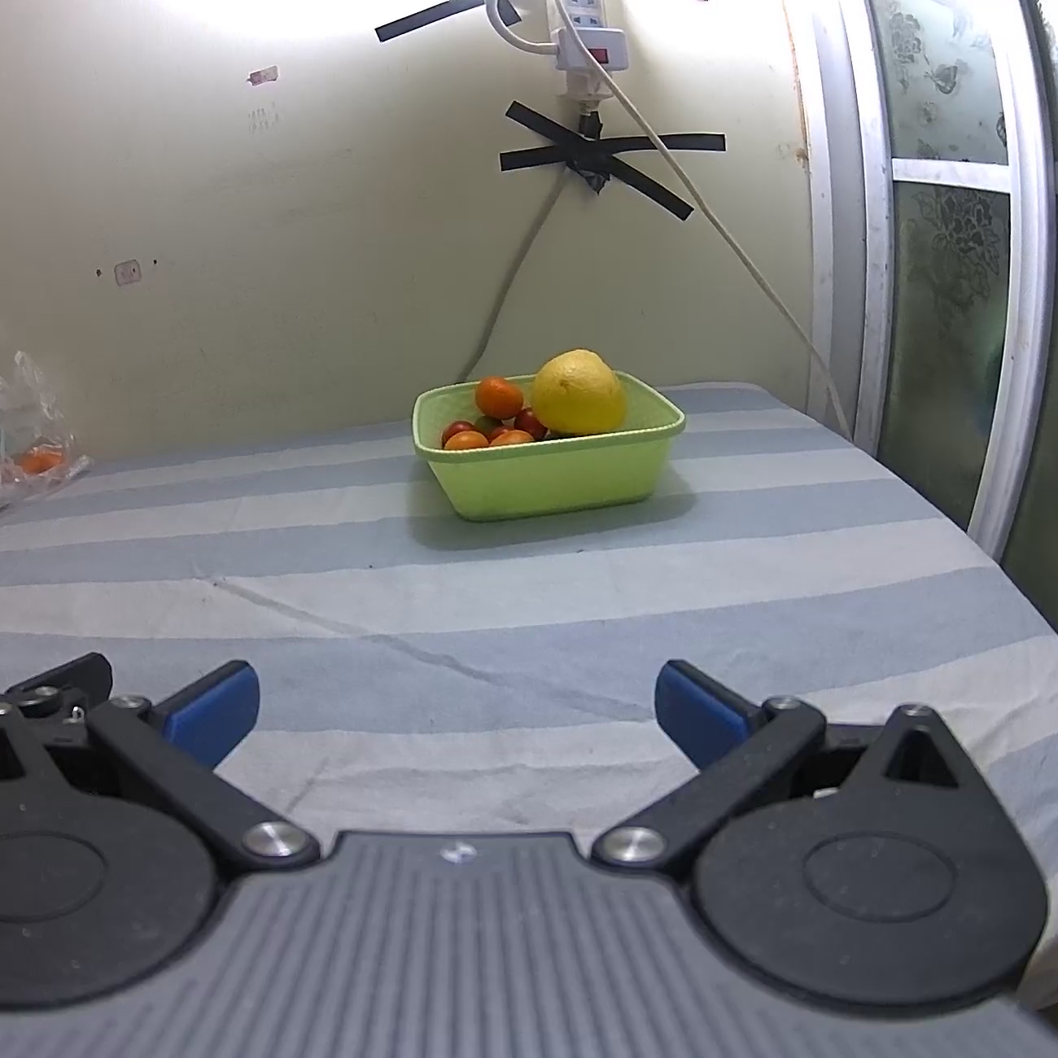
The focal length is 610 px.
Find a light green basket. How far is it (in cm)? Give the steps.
Position in the image: (606, 468)
Opposite edges: (420, 455), (673, 438)
Size in the image = sqrt((673 - 420)**2 + (455 - 438)**2) = 254 px
Physical size ~ 15.4 cm
Depth = focal length * physical size / size in the image = 610 * 15.4 / 254 = 37.0 cm
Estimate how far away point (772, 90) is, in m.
0.453
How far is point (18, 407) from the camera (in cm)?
58.2
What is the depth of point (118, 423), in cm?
64.7
